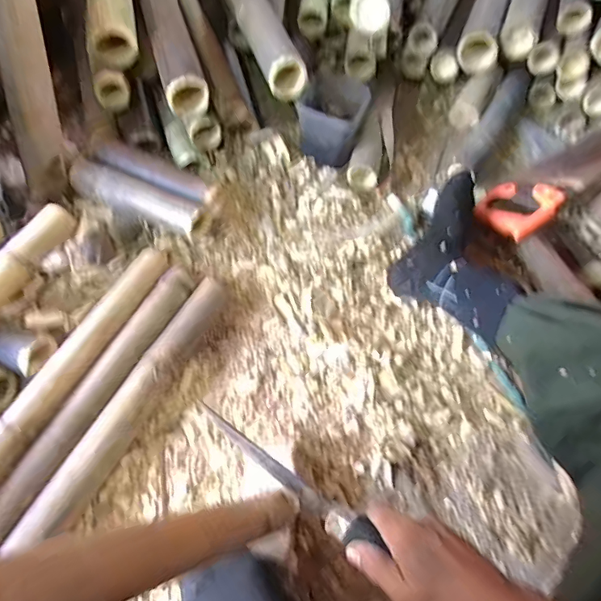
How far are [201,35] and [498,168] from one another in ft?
1.980

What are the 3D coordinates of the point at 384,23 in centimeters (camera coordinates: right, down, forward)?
(14.9, -49.0, 84.7)

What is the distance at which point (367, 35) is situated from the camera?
2.875 ft

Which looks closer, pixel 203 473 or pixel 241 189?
pixel 203 473

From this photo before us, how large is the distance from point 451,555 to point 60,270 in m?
0.674

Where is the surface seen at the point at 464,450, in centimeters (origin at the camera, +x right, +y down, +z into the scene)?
(22.3, 20.3, 65.1)

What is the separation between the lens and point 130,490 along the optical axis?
0.618 m

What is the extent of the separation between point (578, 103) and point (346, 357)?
674 mm

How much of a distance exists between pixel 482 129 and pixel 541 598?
2.564 ft

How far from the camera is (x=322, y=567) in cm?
58.0

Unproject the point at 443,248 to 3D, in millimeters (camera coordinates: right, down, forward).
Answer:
(212, -77, 710)

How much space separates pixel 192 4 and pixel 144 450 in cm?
81.9

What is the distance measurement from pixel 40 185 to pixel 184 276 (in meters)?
0.312

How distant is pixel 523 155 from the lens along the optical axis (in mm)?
913

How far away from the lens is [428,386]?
692 millimetres

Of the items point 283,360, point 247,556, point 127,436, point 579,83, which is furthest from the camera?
point 579,83

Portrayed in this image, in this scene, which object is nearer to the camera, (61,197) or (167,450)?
(167,450)

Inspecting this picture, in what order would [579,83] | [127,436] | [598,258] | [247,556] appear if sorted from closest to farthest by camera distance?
1. [247,556]
2. [127,436]
3. [598,258]
4. [579,83]

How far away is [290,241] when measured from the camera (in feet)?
2.647

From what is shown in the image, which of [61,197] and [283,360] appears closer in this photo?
[283,360]

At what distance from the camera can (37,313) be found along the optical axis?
72.8 centimetres

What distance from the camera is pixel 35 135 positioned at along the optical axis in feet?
2.631

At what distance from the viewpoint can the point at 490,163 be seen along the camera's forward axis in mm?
903
